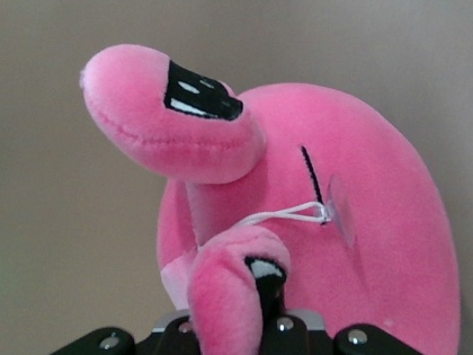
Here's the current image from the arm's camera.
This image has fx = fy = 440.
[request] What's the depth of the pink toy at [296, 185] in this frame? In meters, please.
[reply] 0.201m
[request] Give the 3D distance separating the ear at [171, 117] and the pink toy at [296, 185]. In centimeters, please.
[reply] 7.2cm
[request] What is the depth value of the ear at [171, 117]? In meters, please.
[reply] 0.155m
